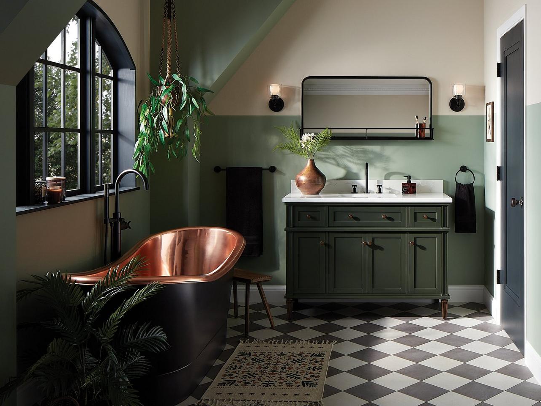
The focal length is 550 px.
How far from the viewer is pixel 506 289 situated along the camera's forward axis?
3.72m

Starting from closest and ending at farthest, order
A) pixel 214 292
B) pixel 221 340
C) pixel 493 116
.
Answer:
pixel 214 292 < pixel 221 340 < pixel 493 116

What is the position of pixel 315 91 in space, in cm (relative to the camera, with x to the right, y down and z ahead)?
(38, -93, 458)

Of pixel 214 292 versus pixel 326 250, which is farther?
pixel 326 250

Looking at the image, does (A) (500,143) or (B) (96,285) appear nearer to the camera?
(B) (96,285)

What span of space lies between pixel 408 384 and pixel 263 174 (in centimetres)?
227

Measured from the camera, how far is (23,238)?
8.23 feet

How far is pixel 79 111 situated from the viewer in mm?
3434

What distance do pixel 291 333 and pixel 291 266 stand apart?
560 mm

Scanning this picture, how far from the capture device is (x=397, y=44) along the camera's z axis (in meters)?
4.48

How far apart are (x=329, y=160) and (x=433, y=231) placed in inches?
42.2

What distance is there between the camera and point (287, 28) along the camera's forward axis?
4531mm

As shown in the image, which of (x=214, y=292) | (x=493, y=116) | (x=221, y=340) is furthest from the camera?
(x=493, y=116)

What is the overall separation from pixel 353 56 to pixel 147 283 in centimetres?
286

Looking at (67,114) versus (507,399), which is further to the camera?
(67,114)

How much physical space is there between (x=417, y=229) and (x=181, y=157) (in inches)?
71.6

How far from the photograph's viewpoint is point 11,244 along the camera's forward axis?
78.6 inches

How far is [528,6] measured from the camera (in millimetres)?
3061

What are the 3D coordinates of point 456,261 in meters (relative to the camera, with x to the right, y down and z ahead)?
(1.58, 0.50, 4.57)

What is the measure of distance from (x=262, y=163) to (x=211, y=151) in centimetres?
44

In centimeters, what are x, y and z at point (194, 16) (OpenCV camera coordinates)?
(-58, -144, 428)

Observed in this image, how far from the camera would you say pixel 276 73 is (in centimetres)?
458

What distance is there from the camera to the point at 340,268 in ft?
13.7
